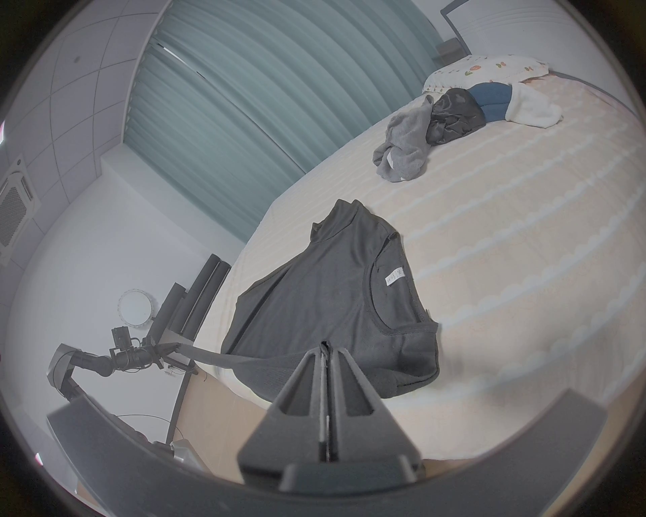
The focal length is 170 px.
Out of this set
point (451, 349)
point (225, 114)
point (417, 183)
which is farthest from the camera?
point (225, 114)

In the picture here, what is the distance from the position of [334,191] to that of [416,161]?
0.358 m

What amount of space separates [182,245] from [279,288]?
2475 mm

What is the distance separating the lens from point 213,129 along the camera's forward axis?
1.307 metres

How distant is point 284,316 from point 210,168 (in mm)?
2134

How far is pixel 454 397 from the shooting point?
11.5 cm

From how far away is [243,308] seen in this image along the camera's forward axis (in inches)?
22.45

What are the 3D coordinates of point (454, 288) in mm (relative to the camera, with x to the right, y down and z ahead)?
(163, 37, 182)

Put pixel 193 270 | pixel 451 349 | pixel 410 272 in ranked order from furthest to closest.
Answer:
pixel 193 270 > pixel 410 272 > pixel 451 349

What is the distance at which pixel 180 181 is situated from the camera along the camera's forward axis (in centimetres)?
182.0

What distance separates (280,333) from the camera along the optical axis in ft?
1.171

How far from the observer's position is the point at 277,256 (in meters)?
0.637

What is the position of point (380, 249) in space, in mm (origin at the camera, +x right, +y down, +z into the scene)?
(103, -15, 298)

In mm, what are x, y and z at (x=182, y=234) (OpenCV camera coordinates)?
(-1977, -342, 2048)

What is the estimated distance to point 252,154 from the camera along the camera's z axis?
5.037 ft

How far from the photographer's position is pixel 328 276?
363 mm

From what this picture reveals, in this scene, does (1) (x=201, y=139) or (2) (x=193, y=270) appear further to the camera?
(2) (x=193, y=270)

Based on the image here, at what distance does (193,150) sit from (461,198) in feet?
7.793

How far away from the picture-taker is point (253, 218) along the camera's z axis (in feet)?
7.397

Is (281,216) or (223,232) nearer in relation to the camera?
(281,216)

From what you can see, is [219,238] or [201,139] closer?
[201,139]

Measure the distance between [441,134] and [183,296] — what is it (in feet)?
8.956

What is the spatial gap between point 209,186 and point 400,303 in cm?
246.5
